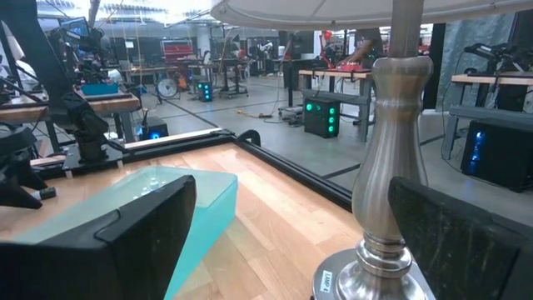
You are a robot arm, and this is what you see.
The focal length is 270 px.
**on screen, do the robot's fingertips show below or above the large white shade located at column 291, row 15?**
below

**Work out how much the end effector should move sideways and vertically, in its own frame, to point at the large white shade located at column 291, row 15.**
right: 14 millimeters / up: 88 millimeters

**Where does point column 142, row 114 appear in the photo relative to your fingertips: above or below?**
above

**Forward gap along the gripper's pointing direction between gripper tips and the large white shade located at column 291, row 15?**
~201 millimeters

